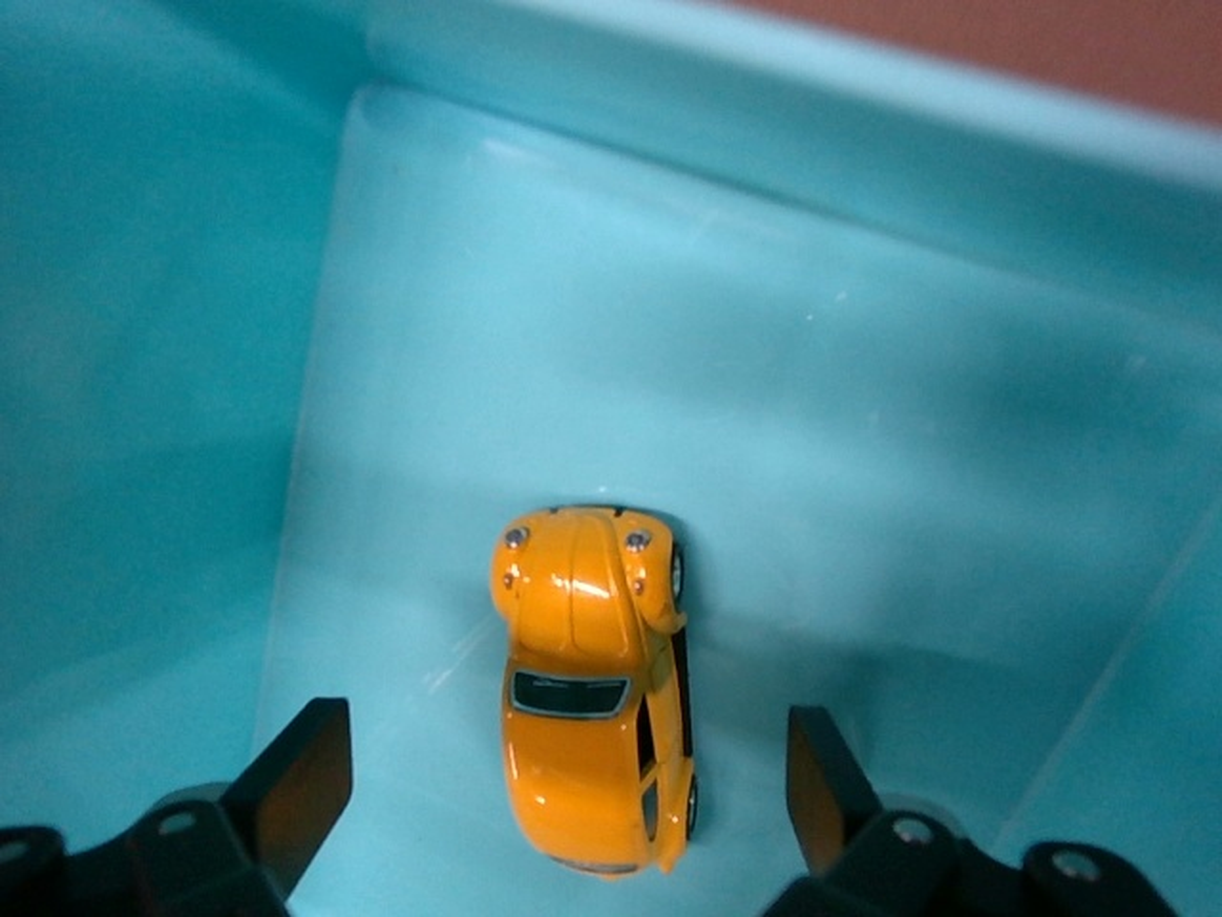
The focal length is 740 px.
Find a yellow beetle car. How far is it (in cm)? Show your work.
Pixel: (589, 709)
Edges: (582, 507), (606, 877)
Span in the image = √((606 − 582)² + (877 − 507)²) = 371 px
True span ≈ 9.4 cm
Depth = focal length × true span / span in the image = 740 × 9.4 / 371 = 18.7 cm
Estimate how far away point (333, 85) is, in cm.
17.3
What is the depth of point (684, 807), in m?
0.202
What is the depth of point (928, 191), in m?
0.121
